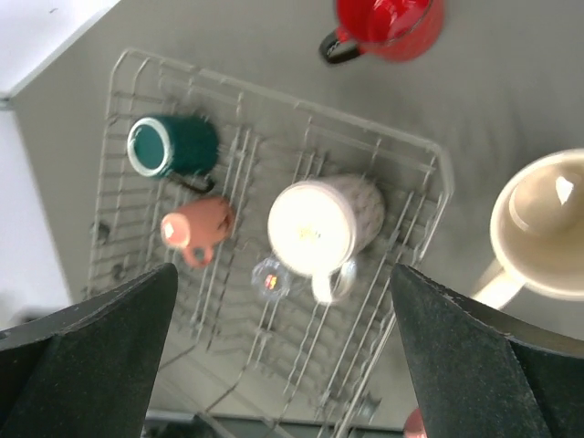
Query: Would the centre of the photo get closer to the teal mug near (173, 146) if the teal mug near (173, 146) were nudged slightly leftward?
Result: no
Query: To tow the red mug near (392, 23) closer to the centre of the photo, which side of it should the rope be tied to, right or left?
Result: left
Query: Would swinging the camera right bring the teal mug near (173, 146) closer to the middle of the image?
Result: no
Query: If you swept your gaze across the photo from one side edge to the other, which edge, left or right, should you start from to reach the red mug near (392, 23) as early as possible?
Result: right
